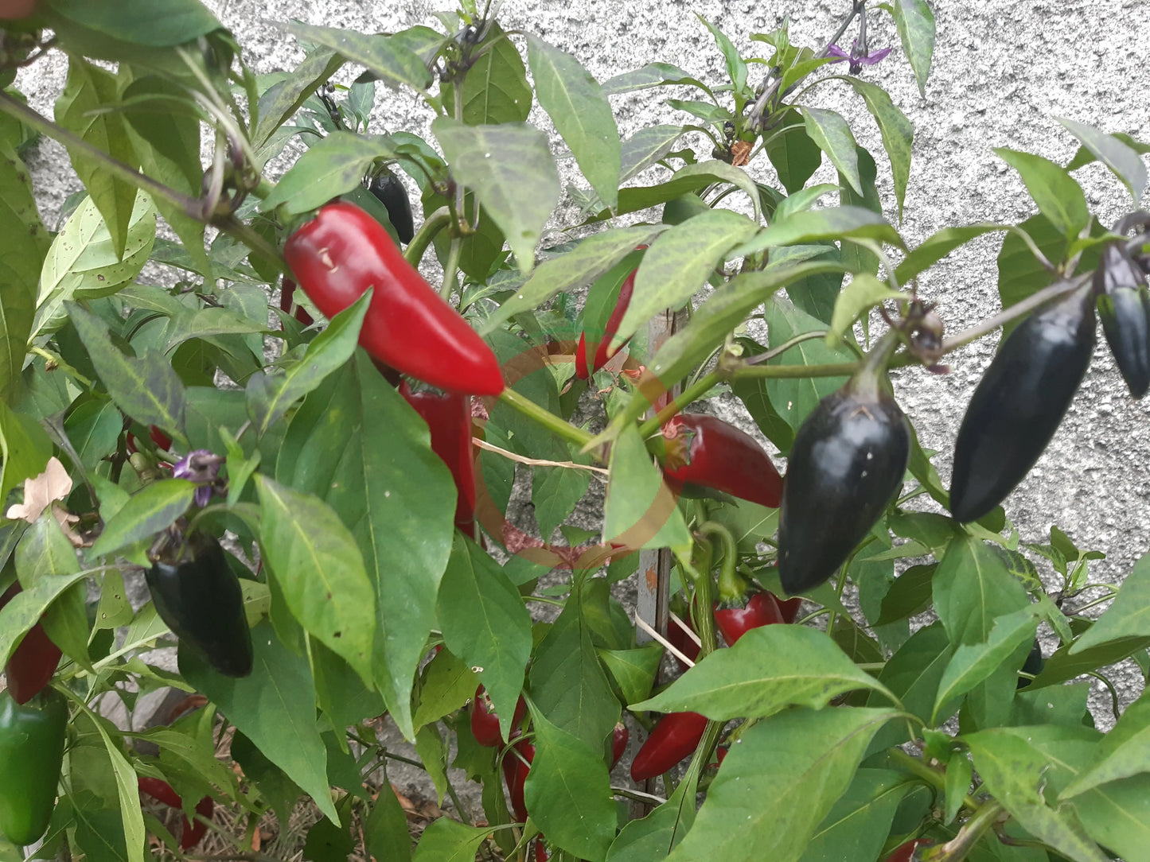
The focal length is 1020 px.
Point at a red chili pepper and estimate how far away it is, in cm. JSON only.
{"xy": [395, 302], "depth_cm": 27.1}
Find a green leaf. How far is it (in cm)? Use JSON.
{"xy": [380, 510], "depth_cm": 26.2}
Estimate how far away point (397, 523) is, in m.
0.26
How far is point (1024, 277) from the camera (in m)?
0.29
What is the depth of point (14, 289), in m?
0.31
